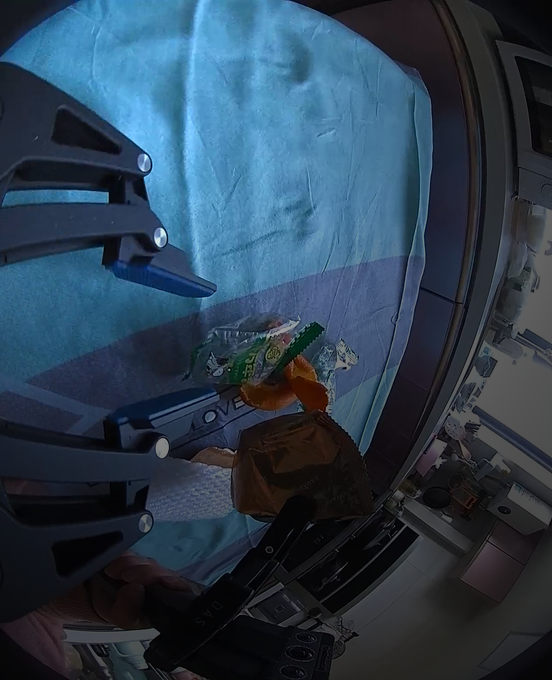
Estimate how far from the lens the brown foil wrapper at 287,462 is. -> 15.7 cm, roughly.
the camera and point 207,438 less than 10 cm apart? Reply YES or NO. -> NO
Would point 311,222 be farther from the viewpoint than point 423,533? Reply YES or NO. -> NO
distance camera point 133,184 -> Estimated at 6.5 cm.
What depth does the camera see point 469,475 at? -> I'd say 136.0 cm.
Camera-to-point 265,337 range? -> Looks like 13.9 cm.
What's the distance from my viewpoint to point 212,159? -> 10.6 cm, roughly.
